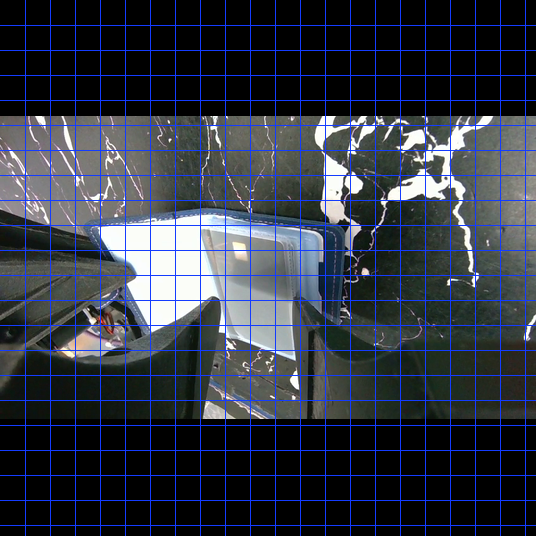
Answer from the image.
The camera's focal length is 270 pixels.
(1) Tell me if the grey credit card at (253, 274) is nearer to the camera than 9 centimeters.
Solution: No
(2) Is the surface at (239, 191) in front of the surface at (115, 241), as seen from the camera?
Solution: Yes
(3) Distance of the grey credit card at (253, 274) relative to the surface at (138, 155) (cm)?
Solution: About 10.1 centimeters
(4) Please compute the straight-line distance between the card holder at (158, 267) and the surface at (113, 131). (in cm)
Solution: About 8.7 centimeters
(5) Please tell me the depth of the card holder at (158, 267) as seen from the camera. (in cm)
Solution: About 18.3 centimeters
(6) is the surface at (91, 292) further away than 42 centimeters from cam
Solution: No
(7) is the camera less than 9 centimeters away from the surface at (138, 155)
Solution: No
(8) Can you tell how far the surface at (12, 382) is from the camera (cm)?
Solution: About 3.1 centimeters
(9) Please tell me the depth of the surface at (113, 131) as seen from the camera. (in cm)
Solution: About 16.5 centimeters
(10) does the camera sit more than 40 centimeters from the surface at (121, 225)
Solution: No
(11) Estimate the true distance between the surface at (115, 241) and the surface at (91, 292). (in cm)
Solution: About 3.8 centimeters
